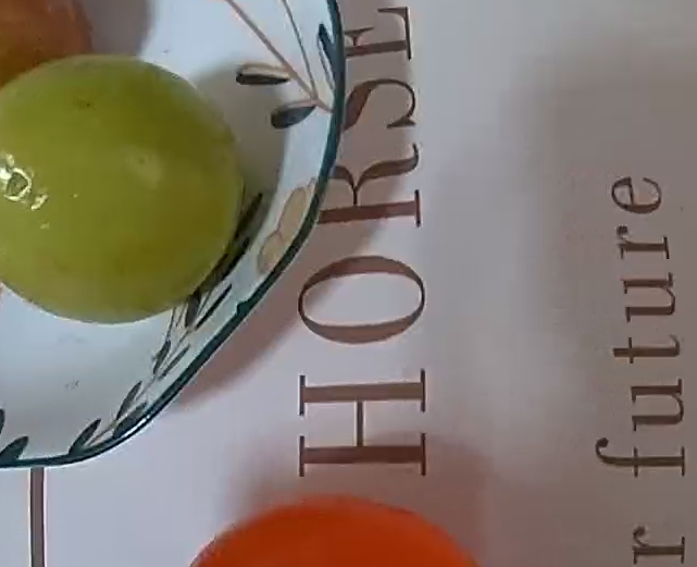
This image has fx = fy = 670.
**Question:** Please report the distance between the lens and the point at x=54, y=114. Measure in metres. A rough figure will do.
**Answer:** 0.11 metres

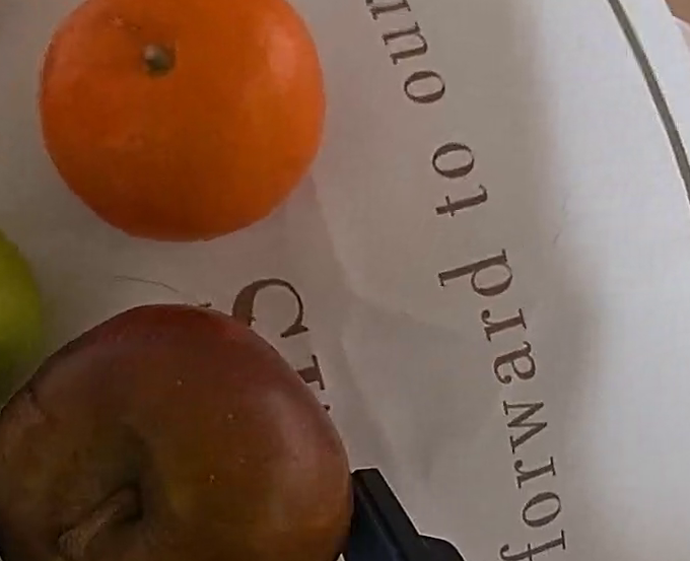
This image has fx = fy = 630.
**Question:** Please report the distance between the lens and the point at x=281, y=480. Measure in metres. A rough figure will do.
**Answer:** 0.09 metres

